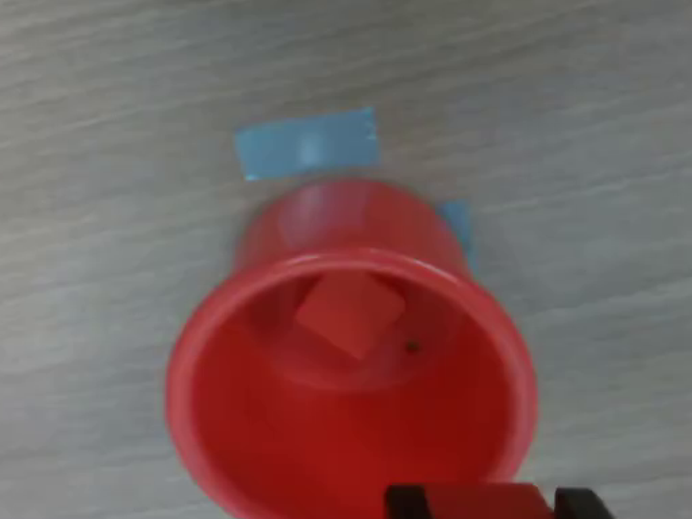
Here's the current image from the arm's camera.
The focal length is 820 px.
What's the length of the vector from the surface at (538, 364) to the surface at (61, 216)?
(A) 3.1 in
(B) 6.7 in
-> B
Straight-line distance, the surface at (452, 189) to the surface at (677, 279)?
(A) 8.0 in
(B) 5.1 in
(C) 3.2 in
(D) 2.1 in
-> C
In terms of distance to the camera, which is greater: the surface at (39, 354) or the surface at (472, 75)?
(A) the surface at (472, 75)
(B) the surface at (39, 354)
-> B
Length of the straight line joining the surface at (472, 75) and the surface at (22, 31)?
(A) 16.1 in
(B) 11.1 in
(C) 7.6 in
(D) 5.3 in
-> D
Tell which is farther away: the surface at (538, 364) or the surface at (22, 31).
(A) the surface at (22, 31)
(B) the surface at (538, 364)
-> B
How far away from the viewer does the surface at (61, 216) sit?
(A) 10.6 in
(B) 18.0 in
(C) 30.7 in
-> A
